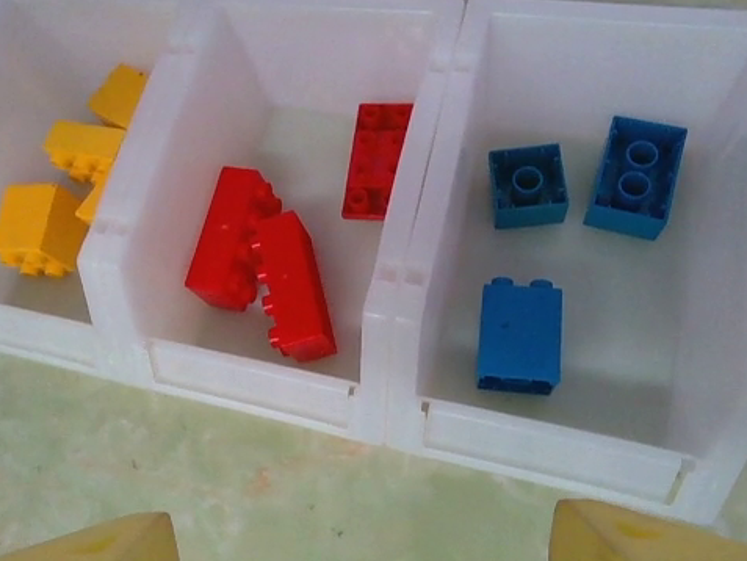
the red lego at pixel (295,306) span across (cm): 2.4
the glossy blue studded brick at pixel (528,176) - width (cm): 3.2
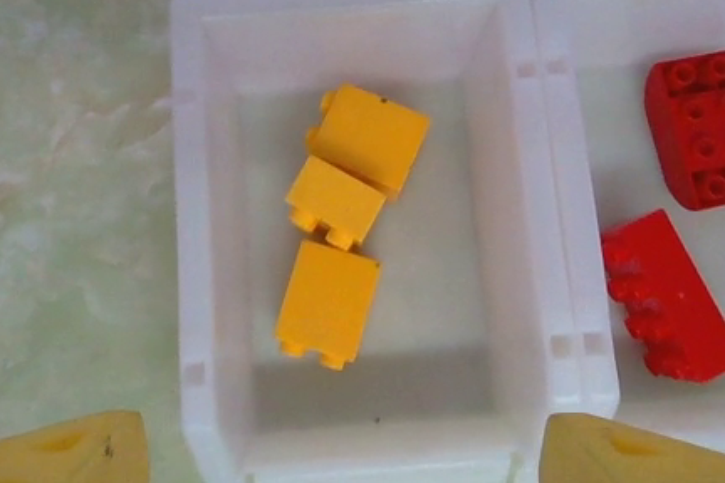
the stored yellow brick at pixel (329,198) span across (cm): 2.1
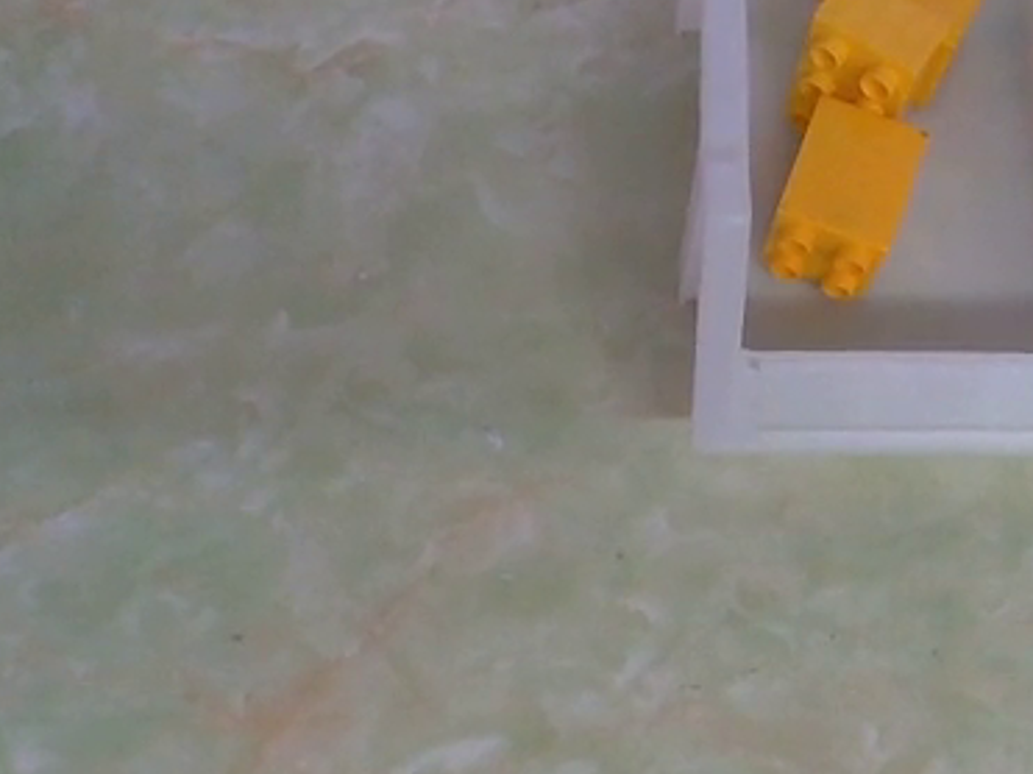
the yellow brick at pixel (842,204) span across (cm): 3.1
